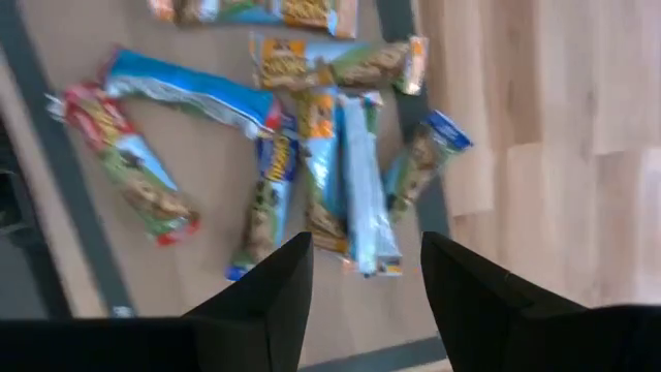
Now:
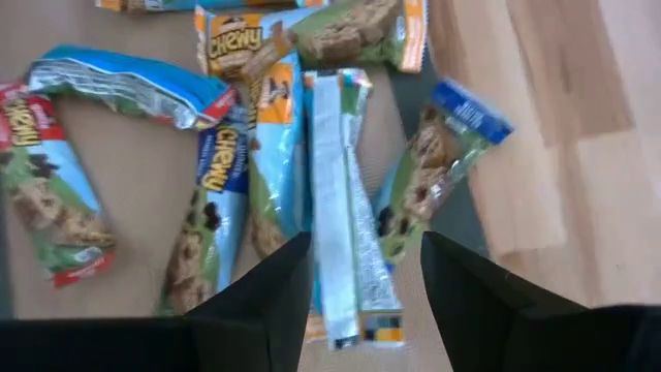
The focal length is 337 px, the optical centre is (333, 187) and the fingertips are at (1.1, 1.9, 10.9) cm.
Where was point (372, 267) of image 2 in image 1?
[385, 233]
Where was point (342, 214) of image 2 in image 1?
[370, 205]
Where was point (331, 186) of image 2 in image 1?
[364, 187]
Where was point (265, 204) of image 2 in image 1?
[318, 194]
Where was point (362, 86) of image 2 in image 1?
[377, 107]
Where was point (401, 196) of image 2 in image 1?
[401, 187]
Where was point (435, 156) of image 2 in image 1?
[425, 162]
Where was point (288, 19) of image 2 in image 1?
[327, 53]
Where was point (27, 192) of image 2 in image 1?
[131, 184]
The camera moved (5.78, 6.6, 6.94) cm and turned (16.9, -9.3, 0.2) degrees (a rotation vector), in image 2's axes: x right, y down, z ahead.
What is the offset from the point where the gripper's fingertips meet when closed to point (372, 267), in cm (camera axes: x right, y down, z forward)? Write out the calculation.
In image 1: (385, 233)
Lens distortion: small
With the camera's turn undone = (385, 233) rotated by (-16.9, 9.3, -0.2) degrees = (451, 346)
Shift in x = 451 - 372 = 79 px
Pixels from centre = 451 - 333 = 118 px
Depth = (focal length · move right - pixels from centre · move ahead) / shift = (337 · 5.78 - 118 · 6.94) / 79 = (1947.86 - 818.92) / 79 = 1128.94 / 79 = 14.3 cm
Right of the camera = (x - centre x) · depth / focal length = (372 - 333) · 14.3 / 337 = 1.7 cm
Down from the camera = (y - centre y) · depth / focal length = (267 - 187) · 14.3 / 337 = 3.4 cm
From the fingertips = (right, down, depth) - fingertips = (1.7, 3.4, 14.3) - (1.1, 1.9, 10.9) = (0.6, 1.5, 3.4) cm
Would the fingertips close on that exact spot? no
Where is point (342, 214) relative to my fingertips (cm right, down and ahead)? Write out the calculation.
In image 1: (370, 205)
Lens distortion: small
With the camera's turn undone = (370, 205) rotated by (-16.9, 9.3, -0.2) degrees = (432, 312)
Shift in y = 312 - 214 = 98 px
Pixels from centre = 312 - 187 = 125 px
Depth = (focal length · move down - pixels from centre · move ahead) / shift = (337 · 6.6 - 125 · 6.94) / 98 = (2224.2 - 867.5) / 98 = 1356.7 / 98 = 13.8 cm
Right of the camera = (x - centre x) · depth / focal length = (342 - 333) · 13.8 / 337 = 0.4 cm
Down from the camera = (y - centre y) · depth / focal length = (214 - 187) · 13.8 / 337 = 1.1 cm
From the fingertips = (right, down, depth) - fingertips = (0.4, 1.1, 13.8) - (1.1, 1.9, 10.9) = (-0.7, -0.8, 2.9) cm
Would the fingertips close on that exact spot? no
